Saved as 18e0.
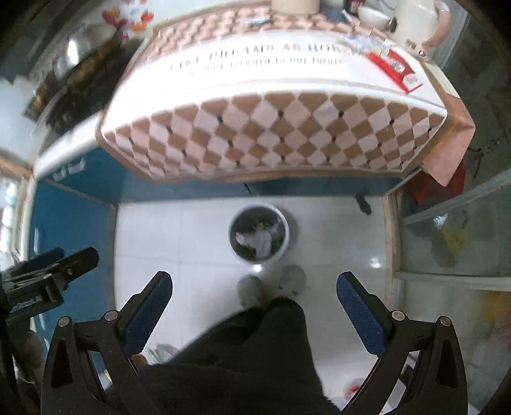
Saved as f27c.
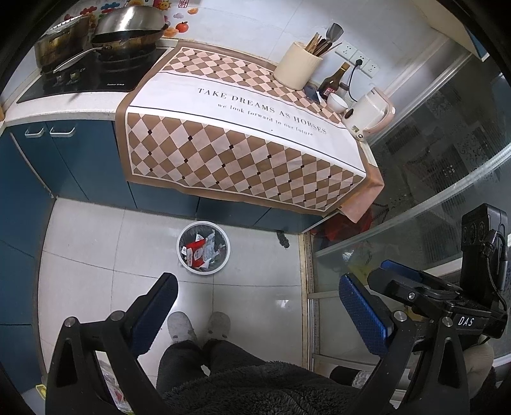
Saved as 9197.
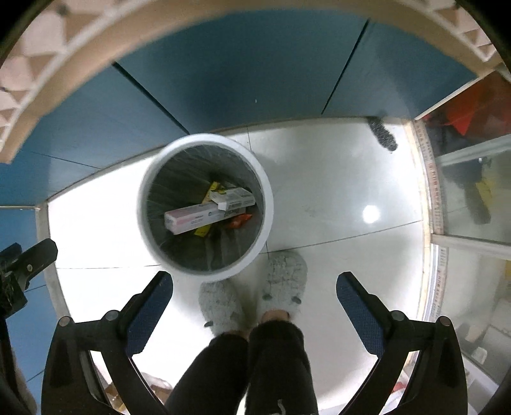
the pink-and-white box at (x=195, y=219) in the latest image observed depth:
38.0 centimetres
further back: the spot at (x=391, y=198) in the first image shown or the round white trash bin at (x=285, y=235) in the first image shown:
The spot at (x=391, y=198) in the first image shown
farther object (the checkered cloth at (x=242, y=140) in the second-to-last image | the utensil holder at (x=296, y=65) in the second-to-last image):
The utensil holder
